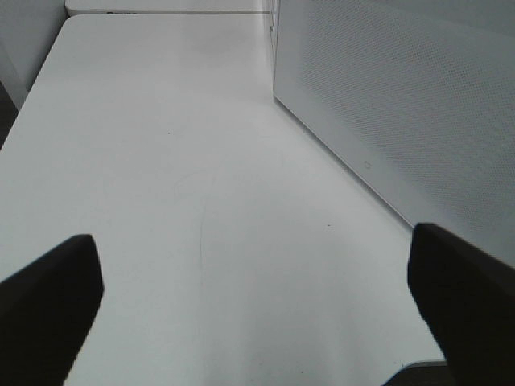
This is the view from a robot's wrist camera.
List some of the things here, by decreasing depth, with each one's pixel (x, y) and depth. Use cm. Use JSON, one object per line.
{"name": "gray metal panel", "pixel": [29, 29], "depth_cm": 56.5}
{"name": "gray metal panel", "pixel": [418, 98], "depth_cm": 32.8}

